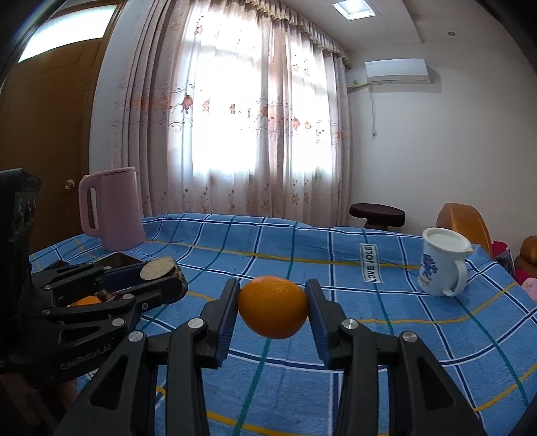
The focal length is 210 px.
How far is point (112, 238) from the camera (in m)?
0.42
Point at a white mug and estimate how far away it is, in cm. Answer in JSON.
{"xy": [442, 270], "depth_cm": 23.7}
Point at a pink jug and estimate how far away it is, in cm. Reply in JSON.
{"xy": [120, 230], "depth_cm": 43.2}
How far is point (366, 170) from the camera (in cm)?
226.5
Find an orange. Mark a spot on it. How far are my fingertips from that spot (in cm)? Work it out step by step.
Where the fingertips would meet: pixel (272, 287), depth ≈ 12.9 cm
Orange: pixel (273, 306), depth ≈ 9.6 cm
Forward = object depth − fingertip depth = 9.6 − 12.9 = -3.3 cm
Right of the fingertips ≈ 0.0 cm
Down from the fingertips ≈ 0.1 cm
Straight-line distance = √(forward² + right² + down²) = √((-3.3)² + 0.0² + 0.1²) = 3.3 cm
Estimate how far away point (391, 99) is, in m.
1.77
